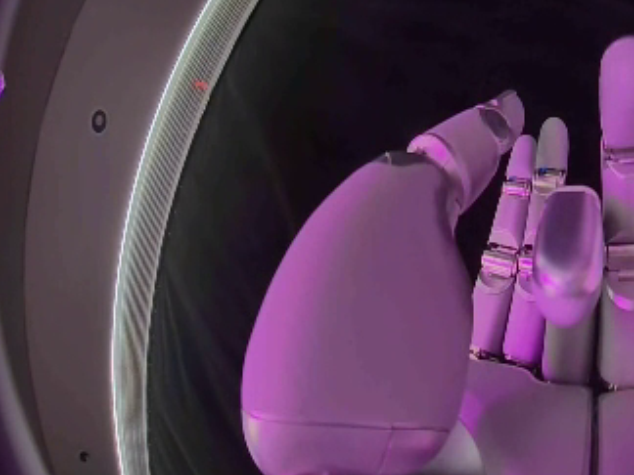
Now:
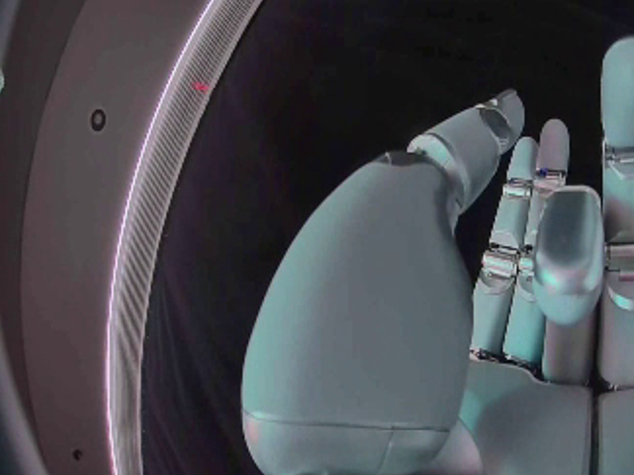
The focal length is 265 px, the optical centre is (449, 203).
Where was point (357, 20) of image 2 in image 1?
[356, 13]
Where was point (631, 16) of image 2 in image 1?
[630, 0]
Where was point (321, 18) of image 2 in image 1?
[320, 12]
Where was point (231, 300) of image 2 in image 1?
[235, 295]
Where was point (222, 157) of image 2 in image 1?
[223, 154]
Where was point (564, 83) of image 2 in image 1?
[565, 69]
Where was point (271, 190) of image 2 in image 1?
[273, 185]
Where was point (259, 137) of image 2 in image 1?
[260, 133]
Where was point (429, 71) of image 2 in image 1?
[429, 61]
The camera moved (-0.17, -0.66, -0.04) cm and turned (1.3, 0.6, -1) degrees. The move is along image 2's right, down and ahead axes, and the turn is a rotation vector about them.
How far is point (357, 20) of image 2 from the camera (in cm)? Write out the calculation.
In image 1: (356, 13)
Lens distortion: too large to triangulate
Depth ≈ 84.4 cm
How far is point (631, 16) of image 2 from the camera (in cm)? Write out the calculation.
In image 1: (630, 0)
Lens distortion: too large to triangulate
Depth ≈ 63.5 cm
